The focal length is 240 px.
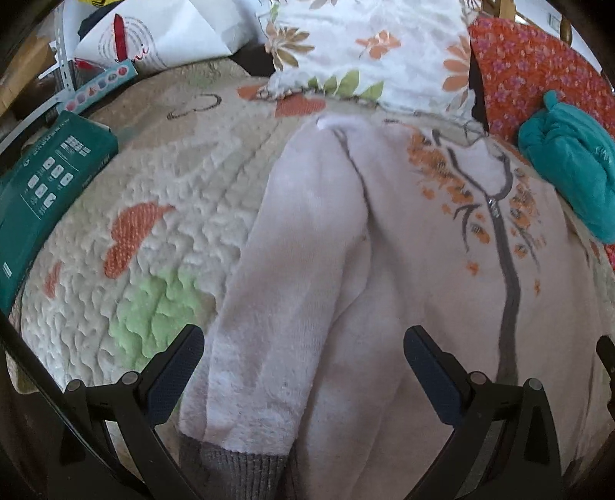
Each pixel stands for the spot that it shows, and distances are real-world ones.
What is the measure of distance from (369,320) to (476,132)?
0.444 metres

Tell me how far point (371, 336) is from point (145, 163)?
32.8 cm

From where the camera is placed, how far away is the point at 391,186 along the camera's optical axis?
7.92 inches

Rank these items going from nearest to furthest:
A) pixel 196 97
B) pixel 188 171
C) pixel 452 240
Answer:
pixel 452 240
pixel 188 171
pixel 196 97

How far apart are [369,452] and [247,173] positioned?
0.887 ft

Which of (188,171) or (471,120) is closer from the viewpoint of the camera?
(188,171)

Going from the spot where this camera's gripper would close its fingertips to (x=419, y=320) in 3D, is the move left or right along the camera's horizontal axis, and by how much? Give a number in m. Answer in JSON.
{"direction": "right", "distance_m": 0.081}

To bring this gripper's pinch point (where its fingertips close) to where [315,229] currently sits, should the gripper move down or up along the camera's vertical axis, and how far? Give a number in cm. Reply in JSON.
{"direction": "up", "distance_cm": 5.6}

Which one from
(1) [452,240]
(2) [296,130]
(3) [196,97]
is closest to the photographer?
(1) [452,240]

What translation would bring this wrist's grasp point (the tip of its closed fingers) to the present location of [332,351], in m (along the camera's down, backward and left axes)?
(0.023, -0.007, -0.018)

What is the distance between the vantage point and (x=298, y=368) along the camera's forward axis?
0.119 meters

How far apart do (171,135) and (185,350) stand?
33.5 centimetres

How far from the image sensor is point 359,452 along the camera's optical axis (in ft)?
0.333

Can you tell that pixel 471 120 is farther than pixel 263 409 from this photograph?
Yes

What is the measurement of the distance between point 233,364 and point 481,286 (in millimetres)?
196

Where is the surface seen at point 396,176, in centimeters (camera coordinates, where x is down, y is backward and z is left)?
(-8.1, -21.2, -9.2)

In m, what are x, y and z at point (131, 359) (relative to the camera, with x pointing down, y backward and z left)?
(0.072, -0.124, 0.123)

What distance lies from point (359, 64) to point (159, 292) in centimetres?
44.1

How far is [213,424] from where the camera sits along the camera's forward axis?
104 mm

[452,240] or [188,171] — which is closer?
[452,240]

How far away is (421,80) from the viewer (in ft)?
0.947

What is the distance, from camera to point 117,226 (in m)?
0.191

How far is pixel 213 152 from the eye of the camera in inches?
9.58

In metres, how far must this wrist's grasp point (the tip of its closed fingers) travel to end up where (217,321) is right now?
0.056

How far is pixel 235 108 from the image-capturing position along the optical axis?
330 mm

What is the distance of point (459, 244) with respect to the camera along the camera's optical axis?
0.182 metres

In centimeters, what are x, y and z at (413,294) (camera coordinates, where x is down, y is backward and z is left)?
(2.6, -15.8, -8.0)
